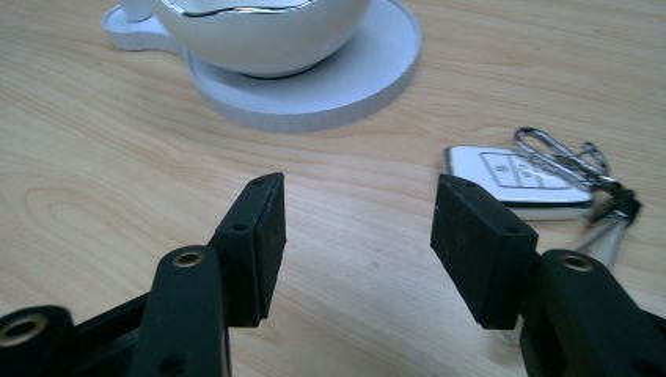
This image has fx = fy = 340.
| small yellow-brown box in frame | no |
| nearer of the spot at (478, 104) and the spot at (217, 360) | the spot at (217, 360) |
| line length the fob located at (512, 176) to the spot at (498, 172) | 0.007 m |
